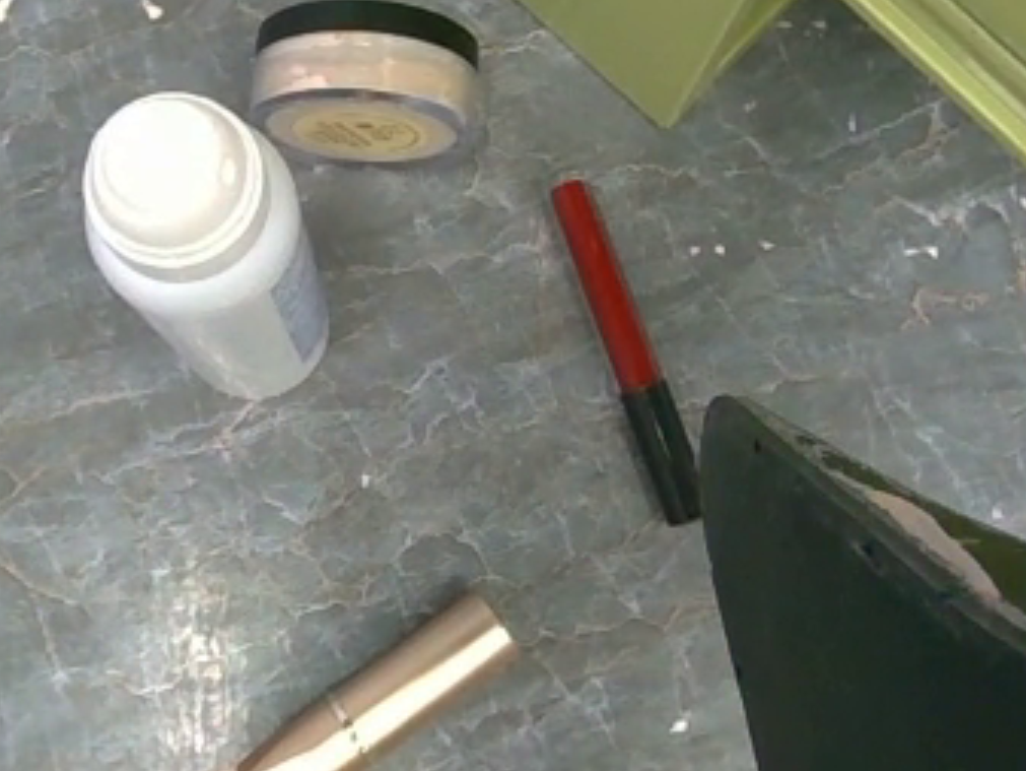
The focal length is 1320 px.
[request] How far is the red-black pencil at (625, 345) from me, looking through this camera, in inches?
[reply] 14.4 inches
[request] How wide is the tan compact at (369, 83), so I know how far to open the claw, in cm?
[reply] 6.0 centimeters
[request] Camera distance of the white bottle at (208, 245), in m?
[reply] 0.243 meters
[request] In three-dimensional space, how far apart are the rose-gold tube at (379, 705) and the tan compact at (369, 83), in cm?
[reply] 16.0 centimeters
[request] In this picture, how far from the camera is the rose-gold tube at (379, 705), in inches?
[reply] 13.4 inches
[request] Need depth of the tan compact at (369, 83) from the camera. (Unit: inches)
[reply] 13.2 inches
